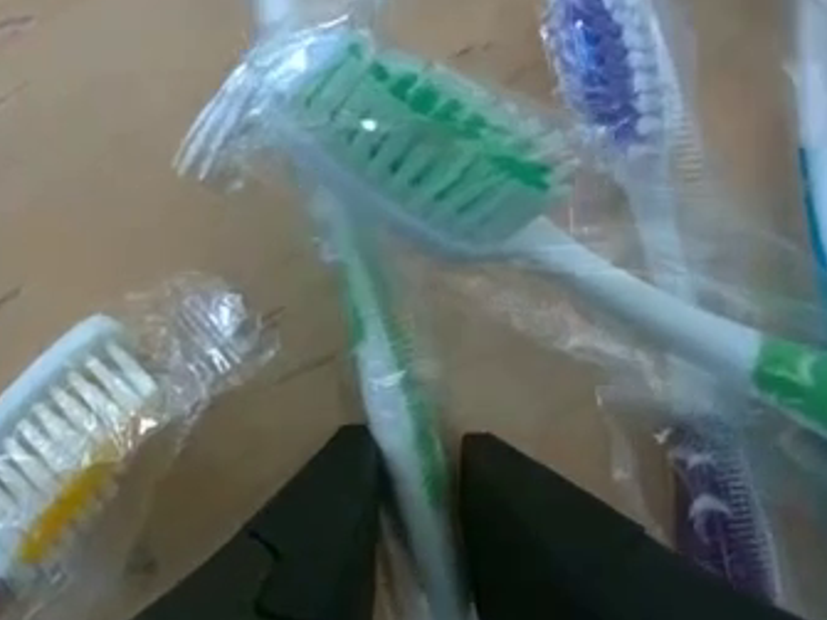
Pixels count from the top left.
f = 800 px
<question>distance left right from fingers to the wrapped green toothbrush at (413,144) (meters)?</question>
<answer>0.003 m to the left</answer>
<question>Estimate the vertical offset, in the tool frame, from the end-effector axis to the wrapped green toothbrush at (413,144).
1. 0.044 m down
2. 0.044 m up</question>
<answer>2</answer>
